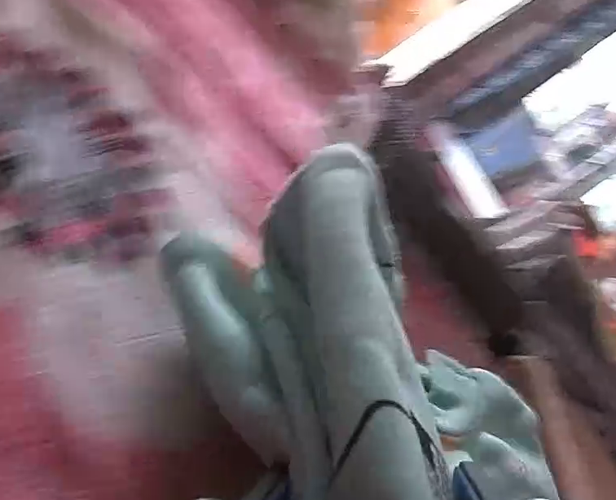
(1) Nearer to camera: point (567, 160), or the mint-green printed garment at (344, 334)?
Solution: the mint-green printed garment at (344, 334)
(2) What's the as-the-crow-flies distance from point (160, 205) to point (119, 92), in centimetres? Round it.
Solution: 7 cm
